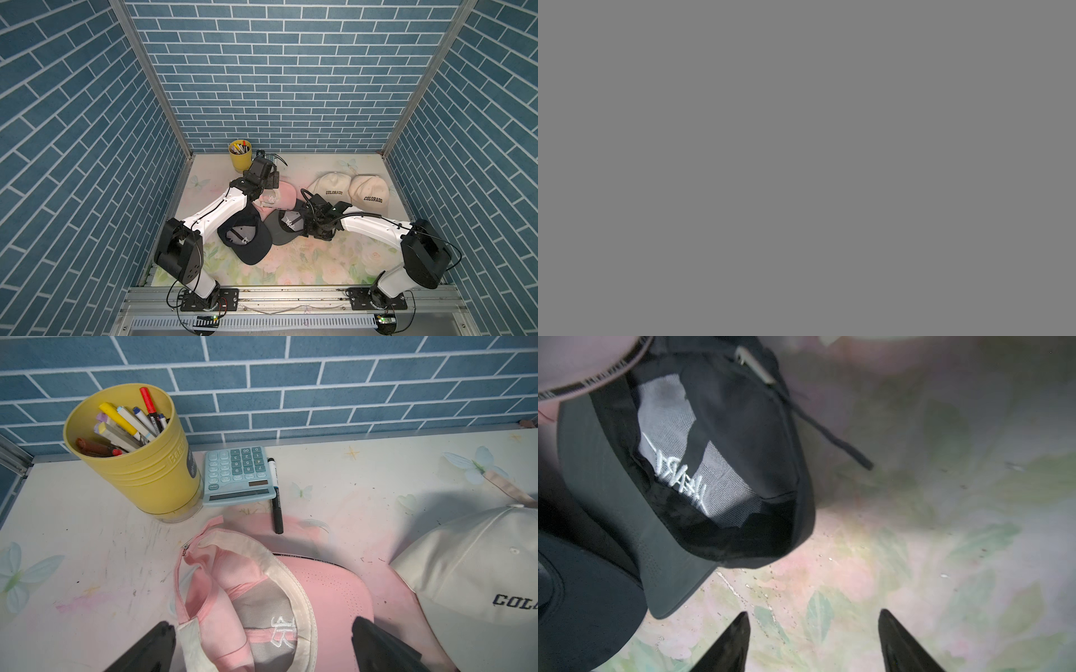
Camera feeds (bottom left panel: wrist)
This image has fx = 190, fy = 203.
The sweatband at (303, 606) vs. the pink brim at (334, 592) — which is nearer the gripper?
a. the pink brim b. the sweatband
b.

